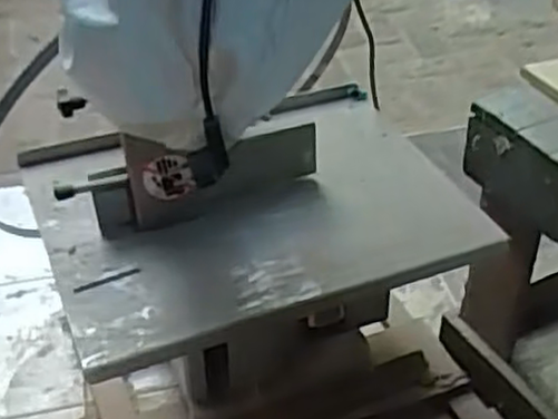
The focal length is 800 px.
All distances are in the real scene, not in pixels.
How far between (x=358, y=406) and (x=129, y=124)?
546 millimetres

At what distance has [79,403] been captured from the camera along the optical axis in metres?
1.183

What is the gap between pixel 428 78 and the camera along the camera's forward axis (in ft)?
6.656

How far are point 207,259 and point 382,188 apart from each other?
23.8 cm

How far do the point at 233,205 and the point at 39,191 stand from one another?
9.93 inches

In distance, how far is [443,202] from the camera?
92.0 cm

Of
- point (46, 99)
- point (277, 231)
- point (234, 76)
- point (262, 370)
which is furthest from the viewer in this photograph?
point (46, 99)

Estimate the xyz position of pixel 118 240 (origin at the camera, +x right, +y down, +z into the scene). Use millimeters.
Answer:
(-174, 34, 901)

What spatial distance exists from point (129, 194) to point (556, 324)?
0.742 m

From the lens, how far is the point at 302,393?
1.086m

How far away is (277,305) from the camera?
80.2 centimetres

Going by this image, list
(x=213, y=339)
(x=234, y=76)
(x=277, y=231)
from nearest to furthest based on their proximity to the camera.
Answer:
(x=234, y=76) < (x=213, y=339) < (x=277, y=231)

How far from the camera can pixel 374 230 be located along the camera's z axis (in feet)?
2.953

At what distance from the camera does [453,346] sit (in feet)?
3.786

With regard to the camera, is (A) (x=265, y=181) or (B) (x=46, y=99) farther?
(B) (x=46, y=99)

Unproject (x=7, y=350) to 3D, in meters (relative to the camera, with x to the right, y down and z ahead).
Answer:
(-0.418, 0.219, 1.285)

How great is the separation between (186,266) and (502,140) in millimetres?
386

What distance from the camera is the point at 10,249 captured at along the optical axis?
1489 mm

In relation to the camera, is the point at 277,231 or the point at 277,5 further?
the point at 277,231

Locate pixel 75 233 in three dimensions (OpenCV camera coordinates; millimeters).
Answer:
(-223, 27, 910)

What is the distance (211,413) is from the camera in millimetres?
1055

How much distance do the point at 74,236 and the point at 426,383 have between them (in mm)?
523

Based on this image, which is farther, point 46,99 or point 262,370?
point 46,99
